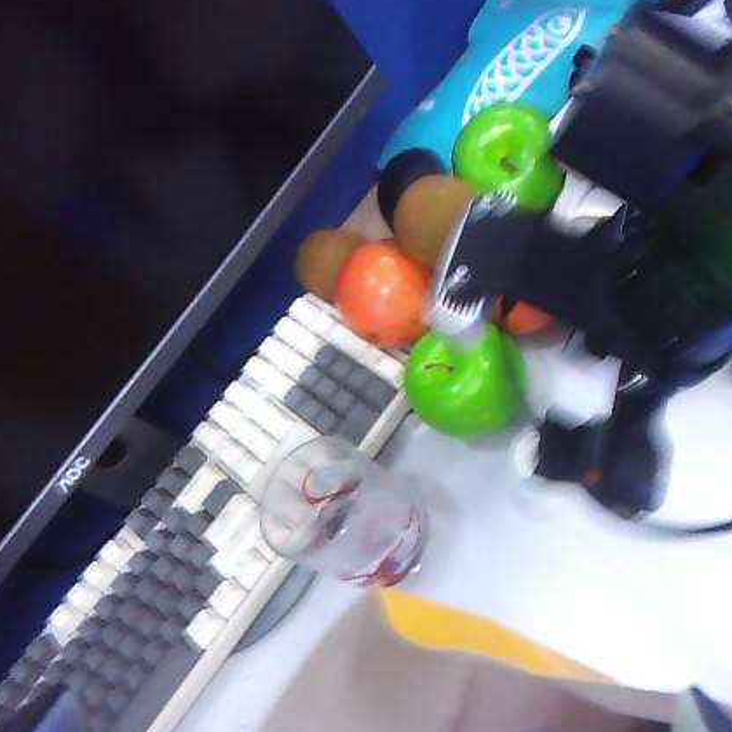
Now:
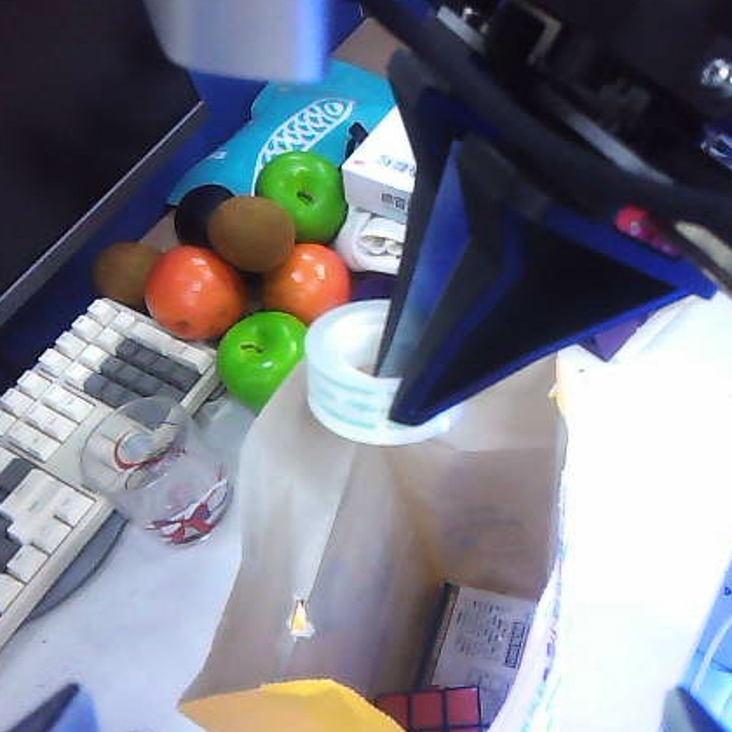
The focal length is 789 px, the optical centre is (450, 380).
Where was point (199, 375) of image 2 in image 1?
[395, 391]
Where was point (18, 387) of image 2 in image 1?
[224, 400]
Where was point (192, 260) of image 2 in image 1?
[379, 260]
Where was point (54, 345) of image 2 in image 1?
[259, 351]
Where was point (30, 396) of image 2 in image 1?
[236, 409]
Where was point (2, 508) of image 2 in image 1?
[207, 535]
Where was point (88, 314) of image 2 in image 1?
[289, 315]
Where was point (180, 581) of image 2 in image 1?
hidden
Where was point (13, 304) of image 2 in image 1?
[178, 343]
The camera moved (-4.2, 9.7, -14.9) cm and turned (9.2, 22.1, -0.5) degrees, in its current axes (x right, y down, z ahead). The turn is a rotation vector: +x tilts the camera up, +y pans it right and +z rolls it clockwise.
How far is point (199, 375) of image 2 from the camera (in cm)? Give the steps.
In image 1: (395, 391)
Lens distortion: small
Without the rotation = (395, 391) rotated by (-9.2, -22.1, 0.5) degrees = (58, 527)
Parallax in y = 527 - 375 = 152 px
Pixels from centre = 527 - 380 = 147 px
Depth = (focal length × move down - pixels from centre × move ahead) / parallax = (789 × 9.7 - 147 × (-14.9)) / 152 = (7653.3 - (-2190.3)) / 152 = 9843.6 / 152 = 64.8 cm
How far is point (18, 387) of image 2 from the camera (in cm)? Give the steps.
In image 1: (224, 400)
Lens distortion: small
Without the rotation = (224, 400) rotated by (-9.2, -22.1, 0.5) degrees = (-179, 545)
Parallax in x = -179 - 18 = -197 px
Pixels from centre = -179 - 450 = -629 px
Depth = (focal length × move right - pixels from centre × move ahead) / parallax = (789 × (-4.2) - (-629) × (-14.9)) / (-197) = (-3313.8 - 9372.1) / (-197) = -12685.9 / (-197) = 64.4 cm
